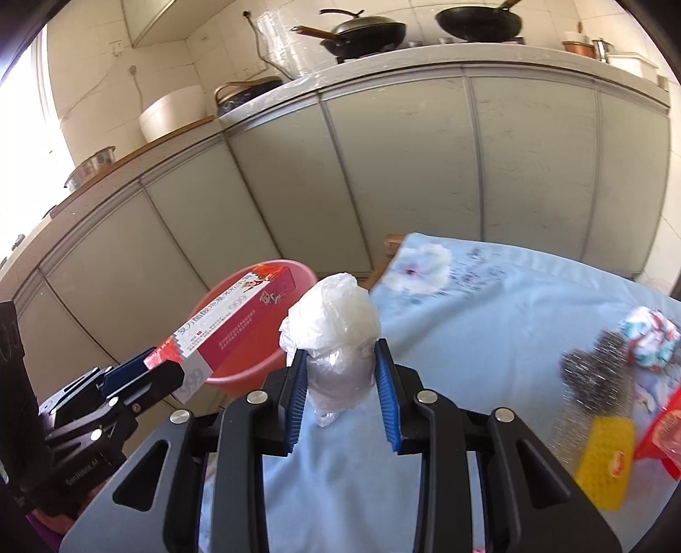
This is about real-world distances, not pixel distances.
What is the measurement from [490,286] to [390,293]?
0.376 feet

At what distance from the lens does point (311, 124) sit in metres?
0.661

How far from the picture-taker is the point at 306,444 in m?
0.189

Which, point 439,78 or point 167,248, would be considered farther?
point 167,248

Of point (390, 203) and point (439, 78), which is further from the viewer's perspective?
point (390, 203)

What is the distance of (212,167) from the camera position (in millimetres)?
728

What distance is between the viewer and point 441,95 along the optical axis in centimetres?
49.5

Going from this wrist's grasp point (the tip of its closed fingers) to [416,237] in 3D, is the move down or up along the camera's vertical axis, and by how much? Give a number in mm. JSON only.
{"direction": "up", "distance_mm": 95}

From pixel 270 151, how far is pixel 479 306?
0.782 m

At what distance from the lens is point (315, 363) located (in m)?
0.105

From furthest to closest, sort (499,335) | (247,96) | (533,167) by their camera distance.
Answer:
1. (247,96)
2. (533,167)
3. (499,335)

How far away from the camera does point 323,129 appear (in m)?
0.662

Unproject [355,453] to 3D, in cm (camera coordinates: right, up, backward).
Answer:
(1.1, -13.8, -17.6)

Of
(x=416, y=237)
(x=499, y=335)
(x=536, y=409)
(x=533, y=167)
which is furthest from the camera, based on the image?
(x=533, y=167)

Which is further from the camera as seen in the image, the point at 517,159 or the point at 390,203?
the point at 390,203

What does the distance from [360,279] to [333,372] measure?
0.932m

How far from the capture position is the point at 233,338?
0.556 ft

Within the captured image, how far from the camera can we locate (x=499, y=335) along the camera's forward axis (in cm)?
21.2

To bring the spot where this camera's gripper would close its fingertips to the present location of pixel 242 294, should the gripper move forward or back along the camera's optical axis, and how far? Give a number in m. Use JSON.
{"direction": "forward", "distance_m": 0.062}

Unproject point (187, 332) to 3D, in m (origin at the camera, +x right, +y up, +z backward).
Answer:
(-0.109, -0.037, -0.161)

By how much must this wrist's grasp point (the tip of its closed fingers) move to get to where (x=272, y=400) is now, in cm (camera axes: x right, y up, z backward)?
(-2.4, -0.3, 5.2)

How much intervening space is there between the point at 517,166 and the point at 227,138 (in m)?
0.920

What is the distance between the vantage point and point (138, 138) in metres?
0.831

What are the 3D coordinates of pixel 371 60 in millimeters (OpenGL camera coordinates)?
(76, 542, -472)

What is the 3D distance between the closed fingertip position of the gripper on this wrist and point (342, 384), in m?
0.024

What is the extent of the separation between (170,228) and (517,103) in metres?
0.975

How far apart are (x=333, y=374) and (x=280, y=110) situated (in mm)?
792
